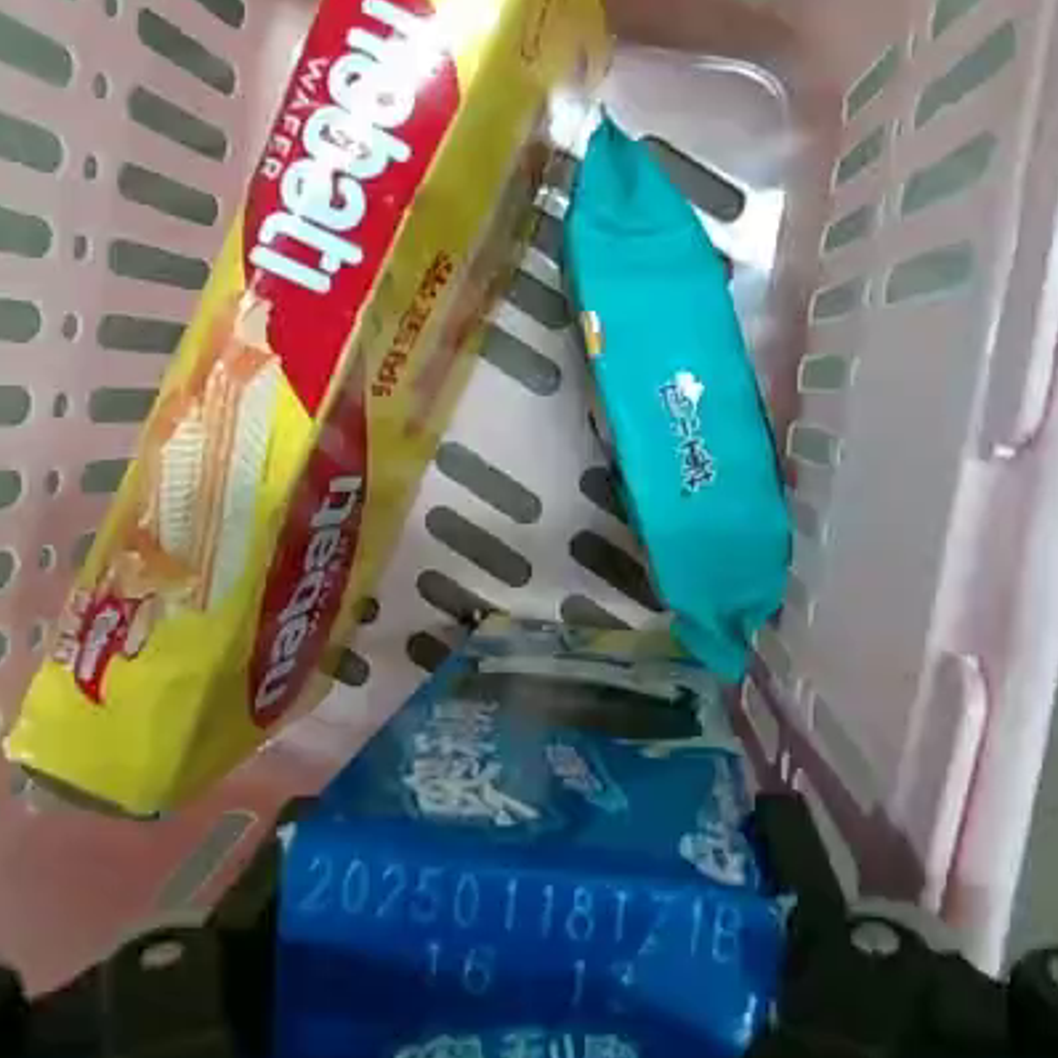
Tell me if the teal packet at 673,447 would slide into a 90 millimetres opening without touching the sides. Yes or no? yes
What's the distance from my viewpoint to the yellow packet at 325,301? Depth: 19.2 centimetres.
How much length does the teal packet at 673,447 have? I'd say 13.1 centimetres.
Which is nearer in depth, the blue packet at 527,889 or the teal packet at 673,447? The blue packet is closer.
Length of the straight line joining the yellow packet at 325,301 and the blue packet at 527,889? My estimate is 11.9 centimetres.
